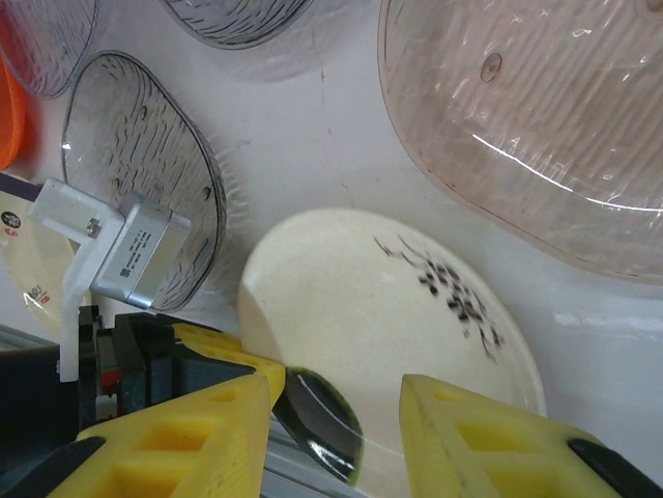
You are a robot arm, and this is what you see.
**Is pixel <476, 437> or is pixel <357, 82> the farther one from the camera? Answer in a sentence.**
Pixel <357, 82> is more distant.

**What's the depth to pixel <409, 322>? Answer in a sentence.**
It's roughly 184 mm from the lens.

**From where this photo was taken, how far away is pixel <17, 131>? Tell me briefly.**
Looks like 308 mm.

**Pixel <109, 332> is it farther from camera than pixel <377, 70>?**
yes

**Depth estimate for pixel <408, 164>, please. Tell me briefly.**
Looks like 164 mm.

